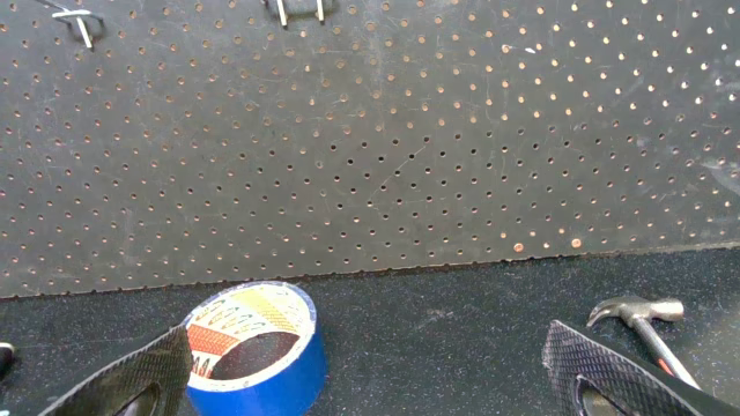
To bring the hammer at (633,307) within the gripper's grasp, should the gripper travel toward the camera image's left side? -> no
Should a person facing the camera turn right to look at the tape roll at (258,318)? -> yes
Sorting the image centre and the hammer at (633,307) by x descending, which comes first, the object or the centre? -> the object
